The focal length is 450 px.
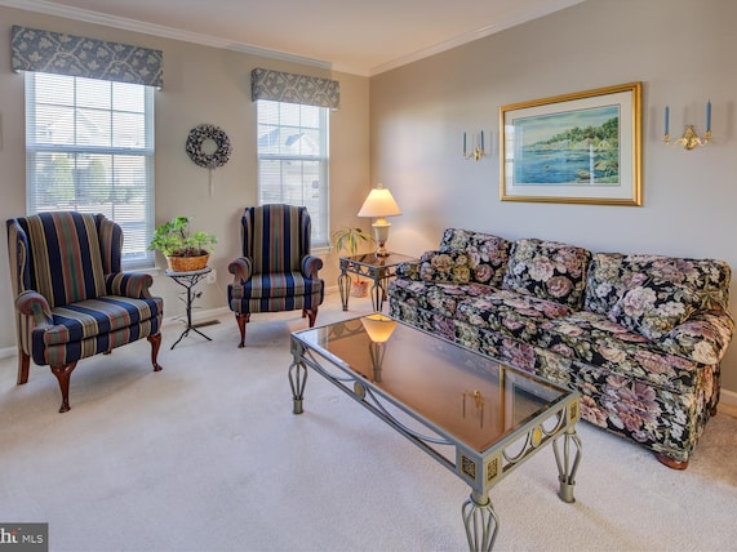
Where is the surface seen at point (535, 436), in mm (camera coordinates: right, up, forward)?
(597, -576, 1625)

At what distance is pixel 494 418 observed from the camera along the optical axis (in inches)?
66.4

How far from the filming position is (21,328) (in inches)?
108

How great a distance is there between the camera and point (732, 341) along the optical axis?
2.61m

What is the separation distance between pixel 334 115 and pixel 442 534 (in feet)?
14.0

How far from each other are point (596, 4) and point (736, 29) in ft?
2.87

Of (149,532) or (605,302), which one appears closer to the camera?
(149,532)

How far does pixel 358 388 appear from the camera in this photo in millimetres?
1997

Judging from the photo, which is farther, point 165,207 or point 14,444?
point 165,207

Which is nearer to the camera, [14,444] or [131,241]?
[14,444]

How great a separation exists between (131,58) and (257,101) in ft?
3.64

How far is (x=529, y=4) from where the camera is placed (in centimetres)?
328

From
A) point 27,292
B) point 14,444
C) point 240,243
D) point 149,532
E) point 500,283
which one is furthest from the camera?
point 240,243

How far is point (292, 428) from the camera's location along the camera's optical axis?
2378mm

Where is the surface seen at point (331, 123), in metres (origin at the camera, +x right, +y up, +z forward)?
(-0.40, 1.65, 4.90)

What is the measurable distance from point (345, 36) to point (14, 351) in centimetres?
366

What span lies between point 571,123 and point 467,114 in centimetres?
100

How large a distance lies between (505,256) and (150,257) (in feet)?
9.85

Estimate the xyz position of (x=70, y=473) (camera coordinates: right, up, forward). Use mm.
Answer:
(-1312, -872, 2010)

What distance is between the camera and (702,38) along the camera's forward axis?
2578 mm

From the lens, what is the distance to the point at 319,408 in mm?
2590

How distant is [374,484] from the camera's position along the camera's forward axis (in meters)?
1.94

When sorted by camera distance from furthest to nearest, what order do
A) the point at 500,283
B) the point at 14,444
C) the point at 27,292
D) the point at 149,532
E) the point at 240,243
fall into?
the point at 240,243, the point at 500,283, the point at 27,292, the point at 14,444, the point at 149,532
